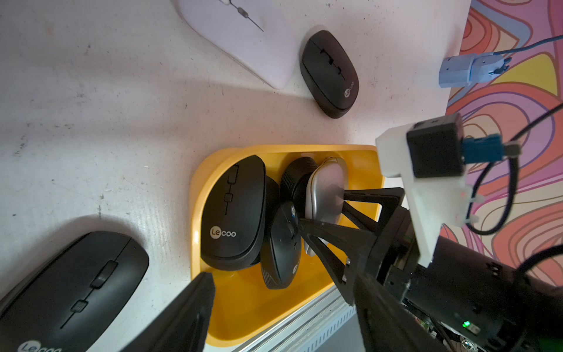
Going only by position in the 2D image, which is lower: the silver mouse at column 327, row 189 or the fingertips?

the fingertips

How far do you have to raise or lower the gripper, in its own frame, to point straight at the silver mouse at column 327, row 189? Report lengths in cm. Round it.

down 3 cm

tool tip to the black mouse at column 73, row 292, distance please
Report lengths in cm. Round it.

approx. 14 cm

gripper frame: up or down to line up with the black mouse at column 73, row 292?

down

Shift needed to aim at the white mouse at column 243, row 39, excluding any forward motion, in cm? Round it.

left 3 cm and up 11 cm

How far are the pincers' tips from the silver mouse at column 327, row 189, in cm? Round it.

approx. 14 cm

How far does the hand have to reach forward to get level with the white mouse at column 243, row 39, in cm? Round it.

approx. 14 cm

